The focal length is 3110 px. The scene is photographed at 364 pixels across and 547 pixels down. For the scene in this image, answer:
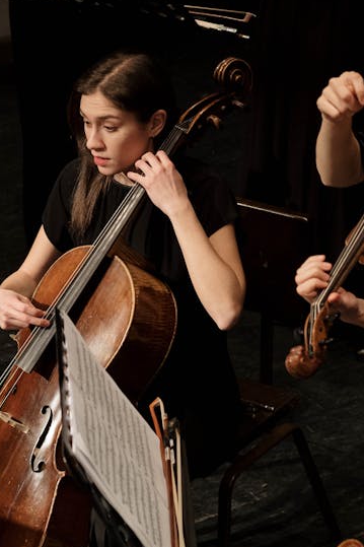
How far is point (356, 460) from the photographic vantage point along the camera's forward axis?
795 centimetres

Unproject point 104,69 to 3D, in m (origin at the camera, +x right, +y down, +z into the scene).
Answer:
(-0.16, -0.42, 6.41)

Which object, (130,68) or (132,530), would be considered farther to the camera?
(130,68)

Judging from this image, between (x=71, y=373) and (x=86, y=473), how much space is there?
294 millimetres

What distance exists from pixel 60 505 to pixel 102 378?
46.9 inches

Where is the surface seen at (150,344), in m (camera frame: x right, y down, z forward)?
(-0.06, 0.14, 5.96)

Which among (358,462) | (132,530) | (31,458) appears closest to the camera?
(132,530)

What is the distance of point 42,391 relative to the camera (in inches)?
236

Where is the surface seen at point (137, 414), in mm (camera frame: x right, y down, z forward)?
(-69, 218, 4818)

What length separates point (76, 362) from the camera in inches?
177

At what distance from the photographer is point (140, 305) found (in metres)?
5.91

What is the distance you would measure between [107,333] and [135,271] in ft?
0.55

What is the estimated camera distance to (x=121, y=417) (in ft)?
15.2

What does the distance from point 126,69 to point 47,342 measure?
67 cm

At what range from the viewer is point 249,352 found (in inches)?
357

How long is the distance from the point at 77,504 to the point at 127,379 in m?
0.26

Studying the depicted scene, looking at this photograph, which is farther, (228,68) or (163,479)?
(228,68)

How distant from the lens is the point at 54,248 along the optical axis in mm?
6793

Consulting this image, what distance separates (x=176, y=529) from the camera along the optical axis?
457cm

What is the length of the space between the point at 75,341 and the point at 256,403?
2.46m

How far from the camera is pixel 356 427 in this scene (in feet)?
27.0

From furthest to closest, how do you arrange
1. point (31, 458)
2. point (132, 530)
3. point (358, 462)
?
1. point (358, 462)
2. point (31, 458)
3. point (132, 530)
